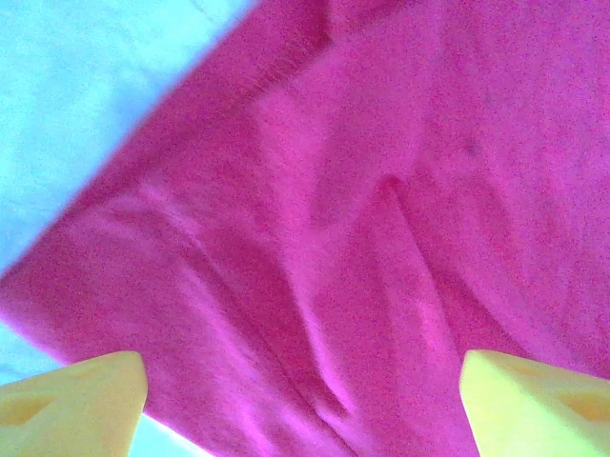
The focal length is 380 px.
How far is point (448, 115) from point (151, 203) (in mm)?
108

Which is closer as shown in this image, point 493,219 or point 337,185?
point 337,185

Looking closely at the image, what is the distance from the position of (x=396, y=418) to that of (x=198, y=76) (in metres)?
0.163

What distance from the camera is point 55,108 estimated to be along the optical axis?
0.327 feet

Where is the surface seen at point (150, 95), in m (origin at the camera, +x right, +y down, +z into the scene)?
(-0.042, -0.038, 0.106)

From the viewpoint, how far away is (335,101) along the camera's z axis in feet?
0.401

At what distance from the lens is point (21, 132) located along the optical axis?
0.099 meters

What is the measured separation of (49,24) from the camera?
0.094 meters

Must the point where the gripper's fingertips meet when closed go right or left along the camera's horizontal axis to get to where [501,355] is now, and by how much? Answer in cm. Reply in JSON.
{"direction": "right", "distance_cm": 4.5}

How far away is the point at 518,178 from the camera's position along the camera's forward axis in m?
0.154

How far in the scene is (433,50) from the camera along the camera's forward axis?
0.418 ft

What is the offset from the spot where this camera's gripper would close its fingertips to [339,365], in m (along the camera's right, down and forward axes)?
(0.016, 0.020, 0.059)

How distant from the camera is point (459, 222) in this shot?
0.151 metres

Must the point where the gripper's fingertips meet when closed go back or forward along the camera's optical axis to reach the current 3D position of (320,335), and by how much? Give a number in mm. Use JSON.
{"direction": "forward", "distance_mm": 52}

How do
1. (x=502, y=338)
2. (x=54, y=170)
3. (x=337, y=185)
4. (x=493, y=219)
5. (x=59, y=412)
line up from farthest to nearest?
(x=502, y=338) > (x=493, y=219) > (x=337, y=185) > (x=54, y=170) > (x=59, y=412)

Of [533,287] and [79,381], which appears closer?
[79,381]

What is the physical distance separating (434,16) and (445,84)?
22 millimetres

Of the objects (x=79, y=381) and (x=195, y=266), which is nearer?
(x=79, y=381)

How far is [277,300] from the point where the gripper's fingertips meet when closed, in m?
0.045

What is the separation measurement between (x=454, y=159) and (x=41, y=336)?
0.153 metres

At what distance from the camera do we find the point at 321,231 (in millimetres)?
133

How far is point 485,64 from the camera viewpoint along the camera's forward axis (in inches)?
5.31

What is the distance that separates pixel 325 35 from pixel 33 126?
87 mm

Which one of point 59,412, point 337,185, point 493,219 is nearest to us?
point 59,412

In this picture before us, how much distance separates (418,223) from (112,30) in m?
0.118

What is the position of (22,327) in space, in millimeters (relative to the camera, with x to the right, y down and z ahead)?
(-84, 30, 112)

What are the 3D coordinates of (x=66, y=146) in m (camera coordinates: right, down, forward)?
(-0.065, -0.023, 0.103)
